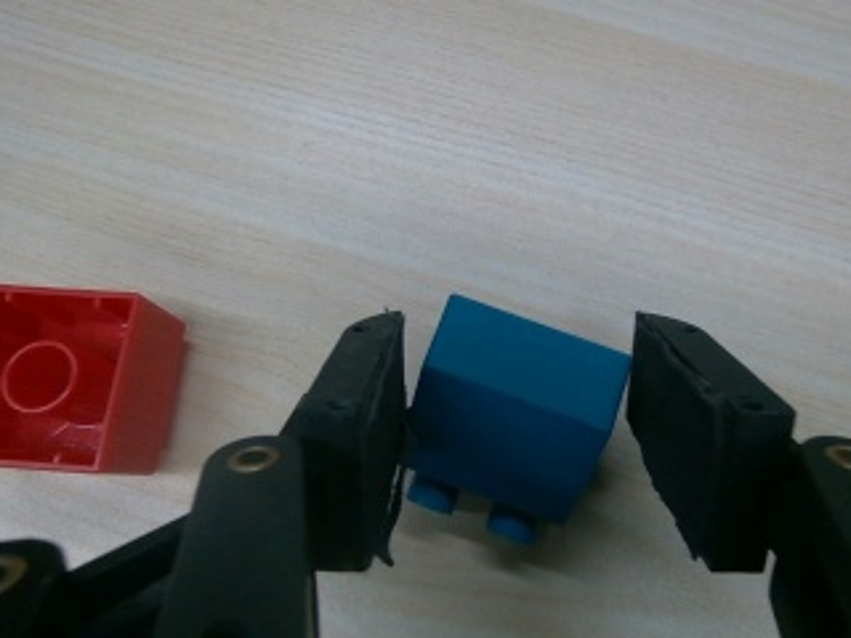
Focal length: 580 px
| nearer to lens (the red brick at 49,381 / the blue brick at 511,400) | the blue brick |
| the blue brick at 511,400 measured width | 1.2 inches |
